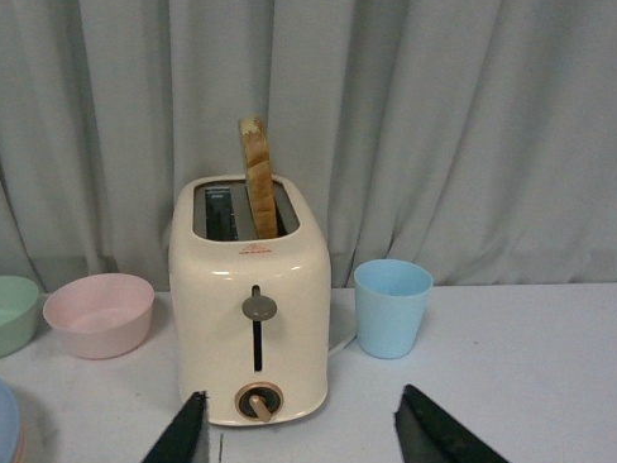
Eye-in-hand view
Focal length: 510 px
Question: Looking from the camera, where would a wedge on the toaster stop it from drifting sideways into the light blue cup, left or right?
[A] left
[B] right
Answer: B

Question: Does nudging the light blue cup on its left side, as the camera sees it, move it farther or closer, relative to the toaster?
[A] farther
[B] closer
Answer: A

